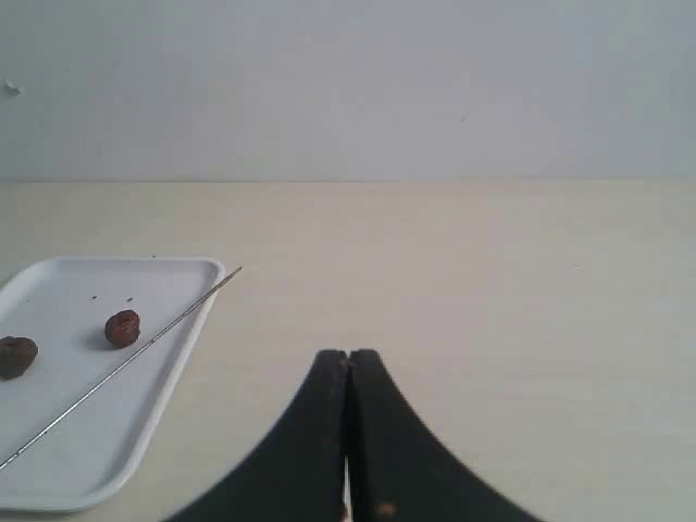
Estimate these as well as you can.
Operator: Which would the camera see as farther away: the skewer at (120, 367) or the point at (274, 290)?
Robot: The point at (274, 290).
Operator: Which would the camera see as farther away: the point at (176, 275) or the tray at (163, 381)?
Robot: The point at (176, 275).
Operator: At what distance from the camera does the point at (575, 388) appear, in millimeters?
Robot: 380 millimeters.
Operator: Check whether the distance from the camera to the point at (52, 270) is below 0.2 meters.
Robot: No.
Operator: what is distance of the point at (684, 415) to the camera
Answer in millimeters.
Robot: 358 millimeters.
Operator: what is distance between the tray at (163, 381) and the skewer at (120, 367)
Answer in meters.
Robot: 0.040 meters.
